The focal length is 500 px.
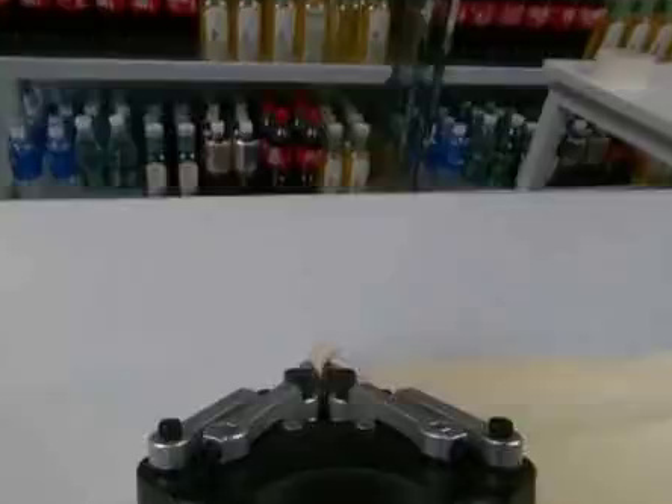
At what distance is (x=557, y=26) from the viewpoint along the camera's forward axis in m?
1.253

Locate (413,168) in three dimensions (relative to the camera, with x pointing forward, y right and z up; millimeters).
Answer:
(1250, 187, 204)

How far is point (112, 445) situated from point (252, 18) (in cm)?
101.4

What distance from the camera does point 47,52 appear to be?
958mm

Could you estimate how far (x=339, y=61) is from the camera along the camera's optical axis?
1.158m

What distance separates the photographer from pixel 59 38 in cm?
97.7

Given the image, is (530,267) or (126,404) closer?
(126,404)

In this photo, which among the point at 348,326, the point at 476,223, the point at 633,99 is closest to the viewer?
the point at 348,326

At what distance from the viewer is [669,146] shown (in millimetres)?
851

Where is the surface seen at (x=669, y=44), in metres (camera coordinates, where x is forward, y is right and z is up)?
(1.370, 0.856, 0.535)

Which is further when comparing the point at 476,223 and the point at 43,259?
the point at 476,223

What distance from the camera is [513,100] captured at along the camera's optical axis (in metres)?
1.444

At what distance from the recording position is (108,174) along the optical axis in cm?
113.2

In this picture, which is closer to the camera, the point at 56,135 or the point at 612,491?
the point at 612,491

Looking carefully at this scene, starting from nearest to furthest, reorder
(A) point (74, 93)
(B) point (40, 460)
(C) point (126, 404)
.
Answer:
(B) point (40, 460) < (C) point (126, 404) < (A) point (74, 93)

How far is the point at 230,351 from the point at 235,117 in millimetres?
1012

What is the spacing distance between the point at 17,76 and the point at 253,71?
19.24 inches

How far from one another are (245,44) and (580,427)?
1016 millimetres

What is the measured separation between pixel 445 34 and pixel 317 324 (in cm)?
94.7

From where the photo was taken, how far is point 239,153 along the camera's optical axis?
118.0 cm

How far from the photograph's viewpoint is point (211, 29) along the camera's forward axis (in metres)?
1.036

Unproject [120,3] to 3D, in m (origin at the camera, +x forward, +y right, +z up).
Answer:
(0.959, -0.432, 0.497)

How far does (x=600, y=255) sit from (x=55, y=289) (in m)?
0.421
